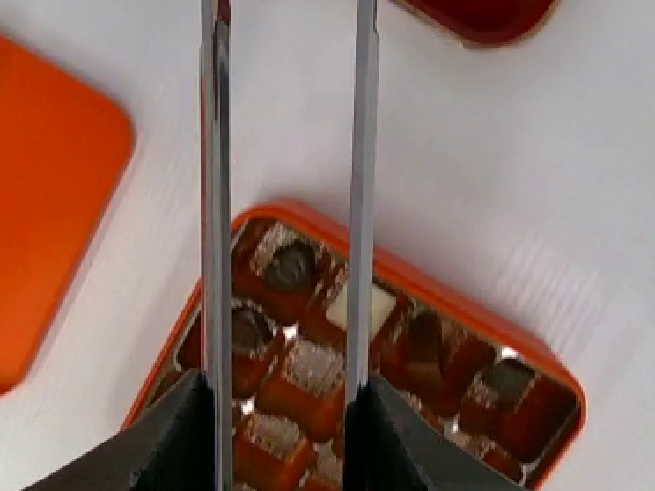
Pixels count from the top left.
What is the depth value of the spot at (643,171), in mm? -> I'd say 345 millimeters.
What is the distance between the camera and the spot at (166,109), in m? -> It's 0.36 meters away.
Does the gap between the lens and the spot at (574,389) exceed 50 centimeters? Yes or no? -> no
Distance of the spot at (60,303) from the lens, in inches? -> About 15 inches from the camera.
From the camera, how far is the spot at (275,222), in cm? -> It's 31 centimeters away.
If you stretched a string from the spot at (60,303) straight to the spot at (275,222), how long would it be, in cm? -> Looks like 15 centimeters.
